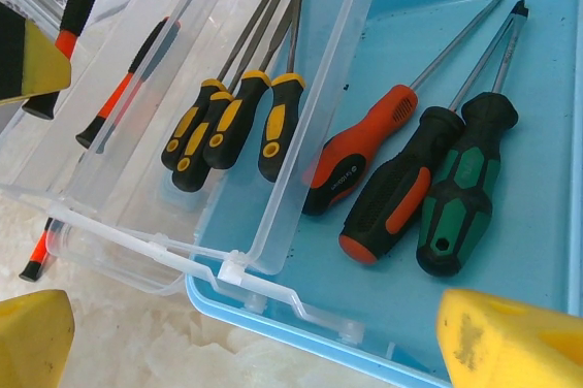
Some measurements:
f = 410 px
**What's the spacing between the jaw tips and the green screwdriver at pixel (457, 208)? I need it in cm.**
Measured from the fingertips, the green screwdriver at pixel (457, 208) is 13.4 cm away.

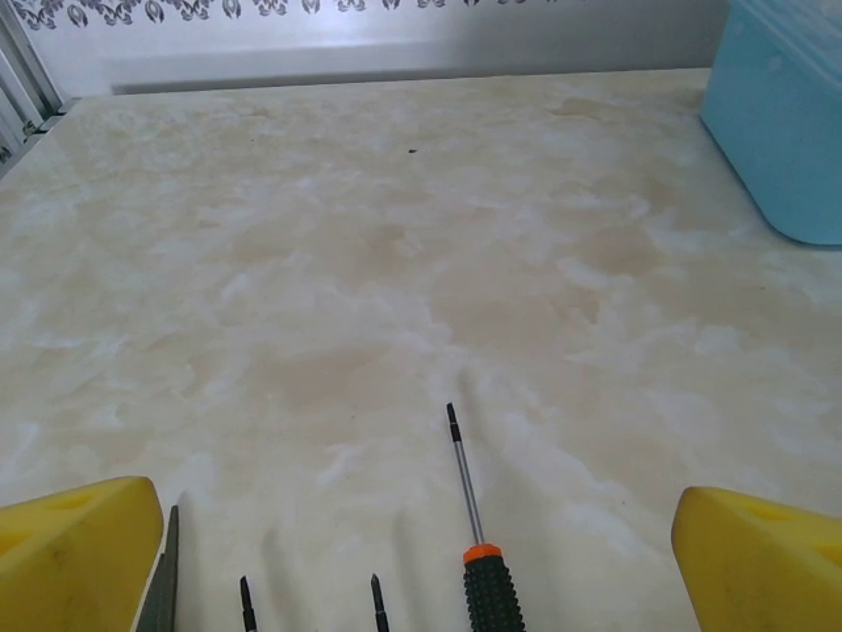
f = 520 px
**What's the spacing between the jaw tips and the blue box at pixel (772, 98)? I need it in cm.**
Measured from the fingertips, the blue box at pixel (772, 98) is 26.1 cm away.

